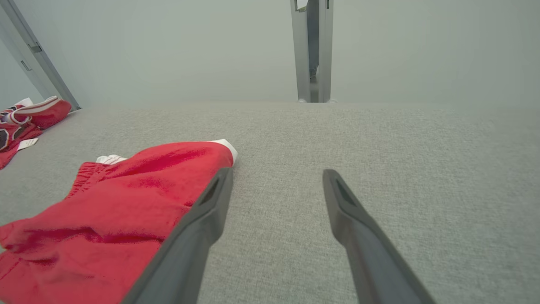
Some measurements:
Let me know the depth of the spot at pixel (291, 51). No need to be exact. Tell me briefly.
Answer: 61 cm, roughly.
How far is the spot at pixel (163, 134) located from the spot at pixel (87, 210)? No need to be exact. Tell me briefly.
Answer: They're about 19 cm apart.
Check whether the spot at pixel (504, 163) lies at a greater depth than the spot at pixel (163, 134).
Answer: nope
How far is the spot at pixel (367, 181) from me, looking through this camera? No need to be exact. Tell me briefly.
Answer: 21 cm or so.
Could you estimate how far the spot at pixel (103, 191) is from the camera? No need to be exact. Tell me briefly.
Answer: 17 cm from the camera.
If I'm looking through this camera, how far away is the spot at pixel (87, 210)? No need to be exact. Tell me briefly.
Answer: It's roughly 16 cm from the lens.
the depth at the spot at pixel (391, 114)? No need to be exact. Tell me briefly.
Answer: 31 cm or so.
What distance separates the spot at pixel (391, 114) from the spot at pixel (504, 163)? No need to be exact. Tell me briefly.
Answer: I get 13 cm.
